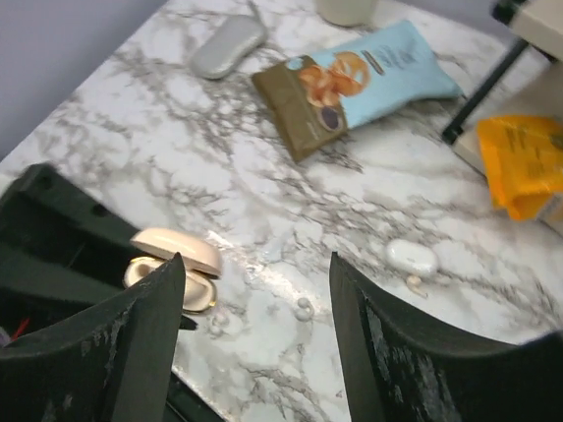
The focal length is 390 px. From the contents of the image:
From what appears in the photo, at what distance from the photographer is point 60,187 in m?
0.22

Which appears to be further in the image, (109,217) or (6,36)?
(6,36)

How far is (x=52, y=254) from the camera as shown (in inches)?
8.97

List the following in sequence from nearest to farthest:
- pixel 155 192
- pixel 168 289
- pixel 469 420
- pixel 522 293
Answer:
1. pixel 469 420
2. pixel 168 289
3. pixel 522 293
4. pixel 155 192

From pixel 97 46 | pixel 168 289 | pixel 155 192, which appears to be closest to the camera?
pixel 168 289

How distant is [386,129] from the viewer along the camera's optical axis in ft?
1.95

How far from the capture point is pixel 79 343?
7.1 centimetres

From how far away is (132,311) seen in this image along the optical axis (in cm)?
9.4

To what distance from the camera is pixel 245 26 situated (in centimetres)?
70.4

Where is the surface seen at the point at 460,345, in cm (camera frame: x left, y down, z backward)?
(-3.2, 2.4, -6.8)

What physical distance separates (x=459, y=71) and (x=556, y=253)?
31.4 cm

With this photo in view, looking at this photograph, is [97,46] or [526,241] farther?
[97,46]

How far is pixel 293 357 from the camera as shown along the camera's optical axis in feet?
1.57

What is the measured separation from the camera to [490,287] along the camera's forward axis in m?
0.48

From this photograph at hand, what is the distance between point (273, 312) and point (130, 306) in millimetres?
424

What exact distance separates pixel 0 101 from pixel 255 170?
47.7 cm

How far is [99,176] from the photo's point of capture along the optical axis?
63.5 cm

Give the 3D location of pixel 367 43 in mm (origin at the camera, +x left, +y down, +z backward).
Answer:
(-138, -267, -621)

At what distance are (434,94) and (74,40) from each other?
64.9 centimetres

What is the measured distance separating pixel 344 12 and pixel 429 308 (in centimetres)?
50.2

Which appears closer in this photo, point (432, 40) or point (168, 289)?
point (168, 289)

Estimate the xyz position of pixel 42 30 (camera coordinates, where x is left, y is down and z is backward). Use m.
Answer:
(0.418, -0.315, -0.662)
